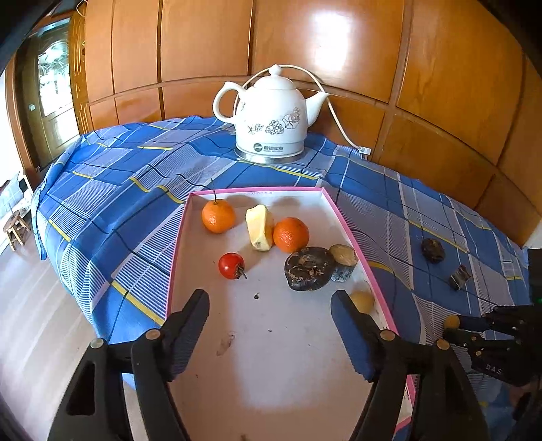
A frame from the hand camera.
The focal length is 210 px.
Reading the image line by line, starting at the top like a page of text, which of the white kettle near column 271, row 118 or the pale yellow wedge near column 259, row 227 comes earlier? The white kettle.
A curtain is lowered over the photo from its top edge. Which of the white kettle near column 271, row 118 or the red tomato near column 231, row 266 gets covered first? The white kettle.
